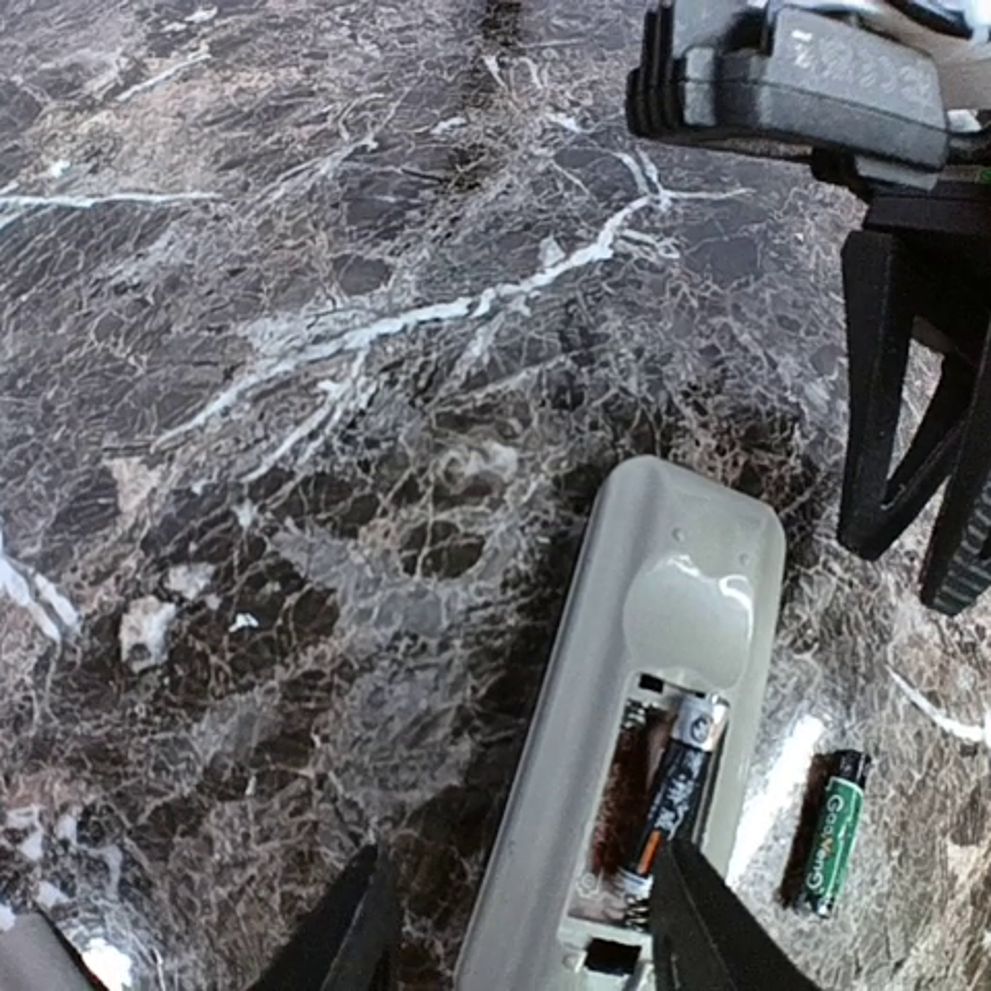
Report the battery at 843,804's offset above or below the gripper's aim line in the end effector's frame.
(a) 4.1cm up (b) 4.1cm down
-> (b) 4.1cm down
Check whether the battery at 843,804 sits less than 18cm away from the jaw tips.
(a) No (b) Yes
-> (b) Yes
